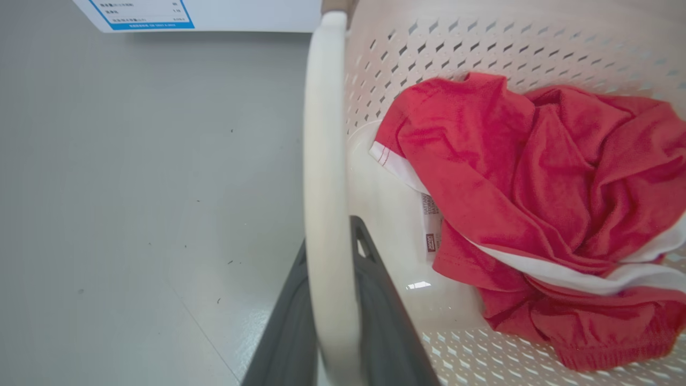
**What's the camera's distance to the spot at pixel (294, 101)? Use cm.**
Around 24.8 cm.

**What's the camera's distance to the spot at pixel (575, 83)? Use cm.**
Around 20.0 cm.

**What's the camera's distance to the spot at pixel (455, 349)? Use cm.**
Around 18.9 cm.

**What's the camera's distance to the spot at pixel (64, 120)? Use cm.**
Around 22.8 cm.

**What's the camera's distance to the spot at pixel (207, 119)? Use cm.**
Around 24.4 cm.

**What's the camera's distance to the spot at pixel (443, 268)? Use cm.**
Around 20.2 cm.

